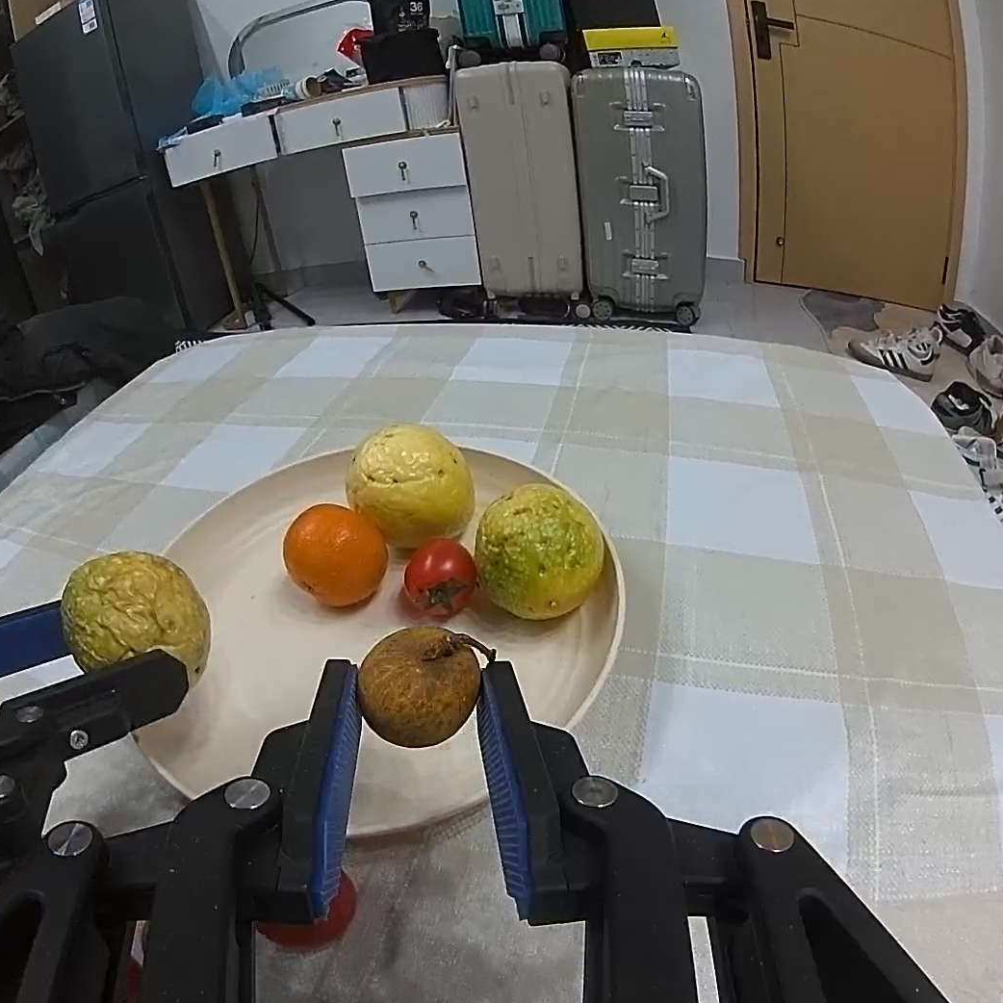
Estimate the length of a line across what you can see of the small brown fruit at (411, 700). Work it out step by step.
Actual span ≈ 2.5 cm
Opposite edges: (395, 745), (439, 627)
Apparent span = √((439 - 395)² + (745 - 627)²) = 126 px
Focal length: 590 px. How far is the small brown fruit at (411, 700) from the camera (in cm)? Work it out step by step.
Depth = focal length · actual span / apparent span = 590 · 2.5 / 126 = 11.7 cm
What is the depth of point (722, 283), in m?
1.74
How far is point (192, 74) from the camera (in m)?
1.57
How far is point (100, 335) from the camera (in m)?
0.79
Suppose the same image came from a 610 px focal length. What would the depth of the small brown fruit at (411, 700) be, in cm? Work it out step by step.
Depth = focal length · actual span / apparent span = 610 · 2.5 / 126 = 12.1 cm
